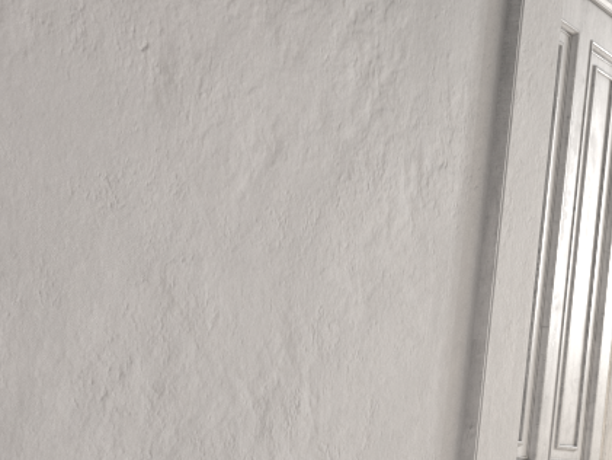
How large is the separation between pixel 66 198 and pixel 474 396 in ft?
6.21

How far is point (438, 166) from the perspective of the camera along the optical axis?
4057 millimetres

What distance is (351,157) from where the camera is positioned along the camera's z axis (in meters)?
3.66

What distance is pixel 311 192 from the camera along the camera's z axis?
11.5 ft

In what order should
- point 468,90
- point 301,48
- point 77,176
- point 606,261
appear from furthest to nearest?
point 606,261, point 468,90, point 301,48, point 77,176

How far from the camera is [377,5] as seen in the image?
376 centimetres

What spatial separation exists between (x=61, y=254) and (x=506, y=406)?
2.16m

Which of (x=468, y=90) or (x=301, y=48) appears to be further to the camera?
(x=468, y=90)

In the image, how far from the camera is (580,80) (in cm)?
493

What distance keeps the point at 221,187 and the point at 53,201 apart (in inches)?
22.2

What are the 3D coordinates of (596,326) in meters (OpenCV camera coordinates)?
(1.16, 0.39, 5.15)

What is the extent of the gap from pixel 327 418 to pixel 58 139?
124 cm

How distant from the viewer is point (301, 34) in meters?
3.47

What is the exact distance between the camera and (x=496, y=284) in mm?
4383

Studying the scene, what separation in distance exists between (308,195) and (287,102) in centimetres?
26

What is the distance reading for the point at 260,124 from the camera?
10.9ft

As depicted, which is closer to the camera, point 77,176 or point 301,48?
point 77,176

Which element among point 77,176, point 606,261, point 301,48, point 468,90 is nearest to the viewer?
point 77,176

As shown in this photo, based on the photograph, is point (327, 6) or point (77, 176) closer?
point (77, 176)

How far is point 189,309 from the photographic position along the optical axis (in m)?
3.11

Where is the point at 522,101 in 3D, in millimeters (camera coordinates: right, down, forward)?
(742, -438, 4508)

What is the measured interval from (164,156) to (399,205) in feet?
3.41

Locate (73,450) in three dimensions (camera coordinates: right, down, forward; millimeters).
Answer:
(-512, 484, 2796)
